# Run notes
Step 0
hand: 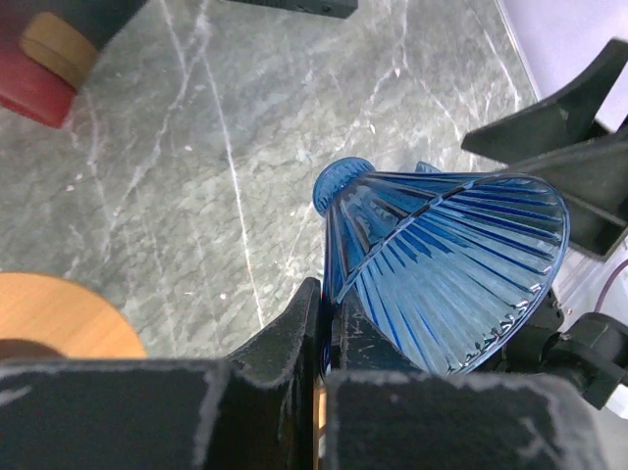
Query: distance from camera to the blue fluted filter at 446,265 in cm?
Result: 16.3 centimetres
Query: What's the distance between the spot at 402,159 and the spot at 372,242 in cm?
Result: 36.2 centimetres
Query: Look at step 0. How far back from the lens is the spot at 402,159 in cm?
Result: 46.1 centimetres
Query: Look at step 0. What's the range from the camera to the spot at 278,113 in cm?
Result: 40.4 centimetres
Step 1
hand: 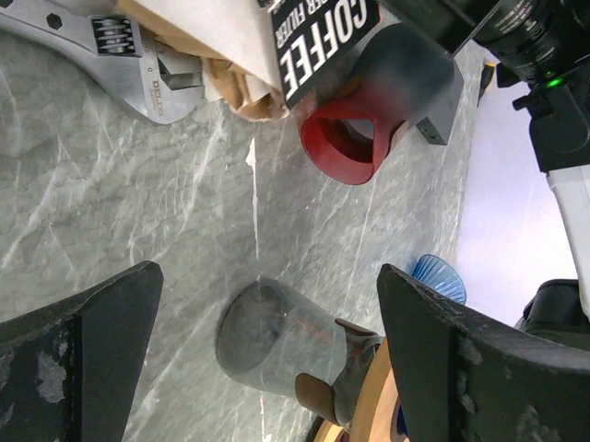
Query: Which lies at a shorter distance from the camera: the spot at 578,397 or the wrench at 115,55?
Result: The spot at 578,397
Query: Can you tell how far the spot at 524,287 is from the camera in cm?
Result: 83.4 centimetres
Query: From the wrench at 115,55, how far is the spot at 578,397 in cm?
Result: 21.8 centimetres
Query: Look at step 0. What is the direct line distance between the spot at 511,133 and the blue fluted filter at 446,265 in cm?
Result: 18.0 centimetres
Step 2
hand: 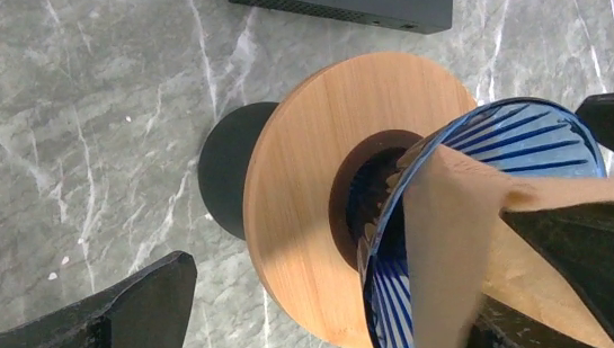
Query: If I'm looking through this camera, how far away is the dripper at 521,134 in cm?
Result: 15.2 centimetres
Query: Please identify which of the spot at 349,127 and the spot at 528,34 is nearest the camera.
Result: The spot at 349,127
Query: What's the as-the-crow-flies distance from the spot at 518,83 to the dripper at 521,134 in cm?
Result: 30.2 centimetres
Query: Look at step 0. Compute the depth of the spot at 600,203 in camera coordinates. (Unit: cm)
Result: 21.0 centimetres
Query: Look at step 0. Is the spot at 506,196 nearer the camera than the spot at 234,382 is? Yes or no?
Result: No
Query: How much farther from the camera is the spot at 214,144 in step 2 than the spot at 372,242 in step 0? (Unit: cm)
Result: 18.0 centimetres
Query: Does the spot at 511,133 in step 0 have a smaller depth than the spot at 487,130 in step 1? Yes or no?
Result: Yes
